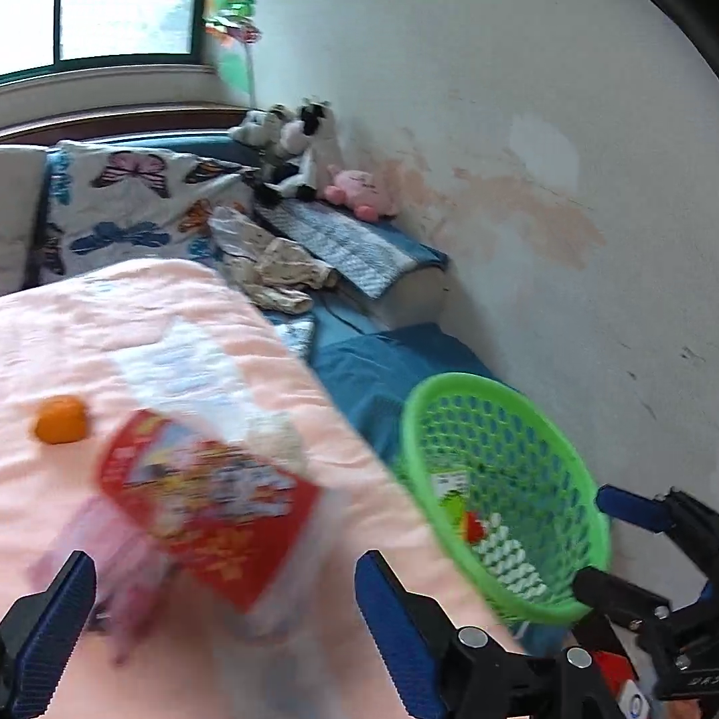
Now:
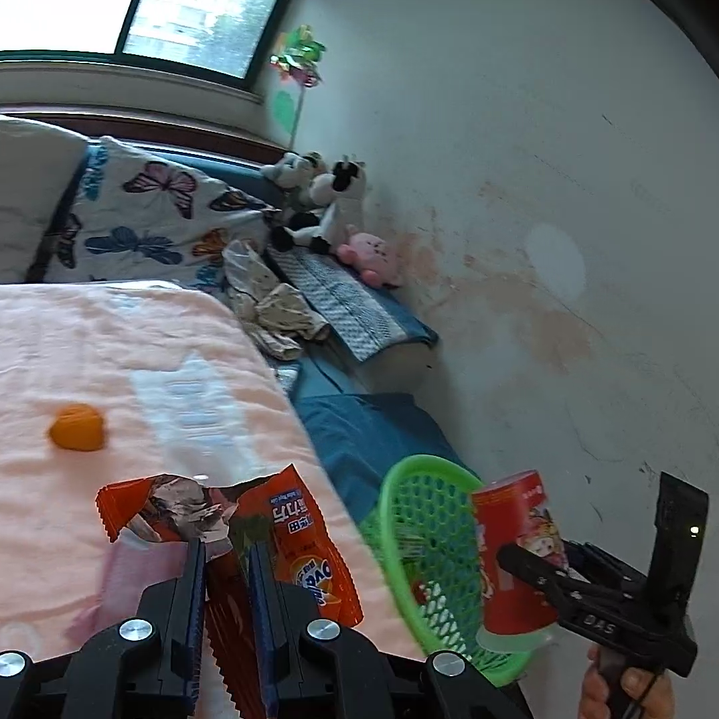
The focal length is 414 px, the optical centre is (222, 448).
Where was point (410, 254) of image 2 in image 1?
[399, 180]
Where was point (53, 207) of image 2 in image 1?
[29, 222]
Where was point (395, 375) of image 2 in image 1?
[414, 306]
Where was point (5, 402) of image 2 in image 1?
out of view
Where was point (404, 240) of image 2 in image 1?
[388, 168]
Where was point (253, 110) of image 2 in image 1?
[207, 81]
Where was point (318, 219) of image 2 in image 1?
[297, 168]
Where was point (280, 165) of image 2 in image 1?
[246, 125]
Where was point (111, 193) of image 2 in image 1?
[83, 193]
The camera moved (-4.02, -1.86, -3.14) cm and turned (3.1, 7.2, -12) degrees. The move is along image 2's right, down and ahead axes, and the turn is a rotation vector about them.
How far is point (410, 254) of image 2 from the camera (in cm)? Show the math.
Match in image 1: (399, 180)
Lens distortion: too large to triangulate
Depth ~ 104.3 cm
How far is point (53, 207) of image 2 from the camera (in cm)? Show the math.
Match in image 1: (29, 222)
Lens distortion: too large to triangulate
Depth ~ 88.3 cm
